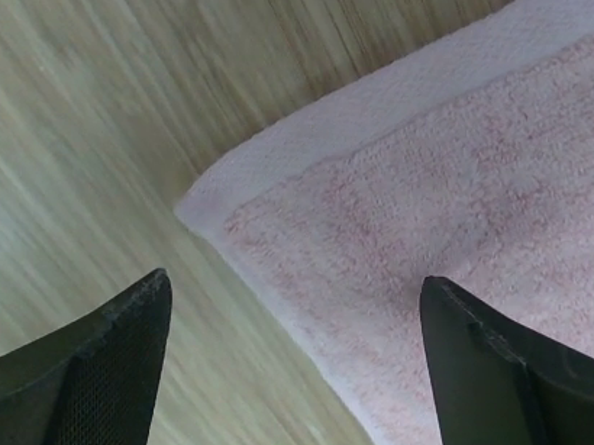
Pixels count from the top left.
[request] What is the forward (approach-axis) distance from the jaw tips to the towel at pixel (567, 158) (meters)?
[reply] 0.019 meters.
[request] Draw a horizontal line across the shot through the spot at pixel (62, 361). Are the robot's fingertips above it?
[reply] Yes.
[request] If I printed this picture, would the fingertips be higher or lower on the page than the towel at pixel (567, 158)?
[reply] Lower.
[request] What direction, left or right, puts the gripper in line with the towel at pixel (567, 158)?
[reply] Right.
